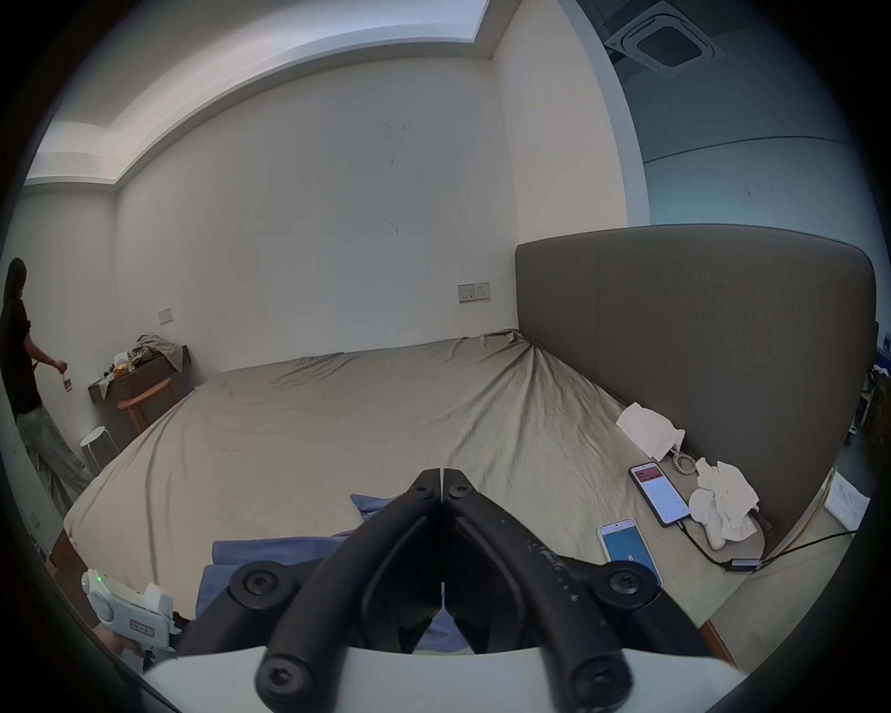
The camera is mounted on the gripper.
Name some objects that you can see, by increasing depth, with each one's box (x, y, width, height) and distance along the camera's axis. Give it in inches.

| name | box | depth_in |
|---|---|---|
| smartphone | [598, 519, 64, 68] | 11.7 |
| white crumpled tissue | [616, 402, 69, 59] | 19.0 |
| white wall socket | [458, 282, 33, 21] | 56.4 |

